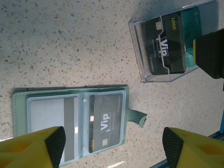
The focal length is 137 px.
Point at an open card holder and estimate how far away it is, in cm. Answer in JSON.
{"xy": [21, 105], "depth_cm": 14.6}
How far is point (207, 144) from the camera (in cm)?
6.8
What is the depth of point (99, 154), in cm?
21.9
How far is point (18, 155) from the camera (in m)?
0.058
